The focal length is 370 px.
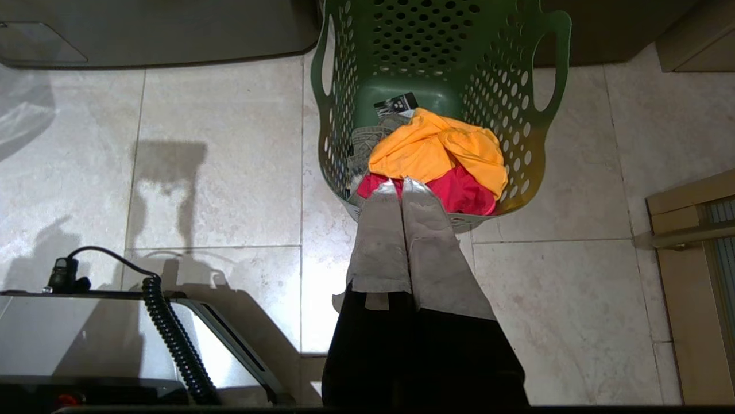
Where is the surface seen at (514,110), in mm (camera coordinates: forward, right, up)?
(538, 213, 140)

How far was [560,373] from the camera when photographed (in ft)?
2.30

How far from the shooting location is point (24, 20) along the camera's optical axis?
64.1cm

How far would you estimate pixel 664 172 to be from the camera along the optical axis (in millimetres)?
794

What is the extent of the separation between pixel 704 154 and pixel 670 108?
0.12 metres

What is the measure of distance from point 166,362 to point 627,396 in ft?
2.65

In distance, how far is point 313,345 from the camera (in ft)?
2.26

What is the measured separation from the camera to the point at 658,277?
75.1cm

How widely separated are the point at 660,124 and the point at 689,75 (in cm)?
14.8

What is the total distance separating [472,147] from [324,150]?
9.11 inches

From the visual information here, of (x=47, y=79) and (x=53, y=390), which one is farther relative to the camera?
(x=47, y=79)

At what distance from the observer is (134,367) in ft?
1.43

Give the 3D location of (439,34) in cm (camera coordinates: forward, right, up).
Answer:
(67.4, 13.0, 31.3)

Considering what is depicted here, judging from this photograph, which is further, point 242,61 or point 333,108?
point 242,61

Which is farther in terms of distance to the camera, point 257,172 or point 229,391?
point 257,172

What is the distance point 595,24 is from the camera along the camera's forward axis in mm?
692

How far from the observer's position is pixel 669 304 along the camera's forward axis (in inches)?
28.38

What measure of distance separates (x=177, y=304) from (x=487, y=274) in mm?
548

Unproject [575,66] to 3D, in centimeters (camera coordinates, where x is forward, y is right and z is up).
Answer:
(83.2, 47.0, 31.6)

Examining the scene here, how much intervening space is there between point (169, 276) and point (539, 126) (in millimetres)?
686

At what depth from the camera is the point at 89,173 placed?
2.442 ft
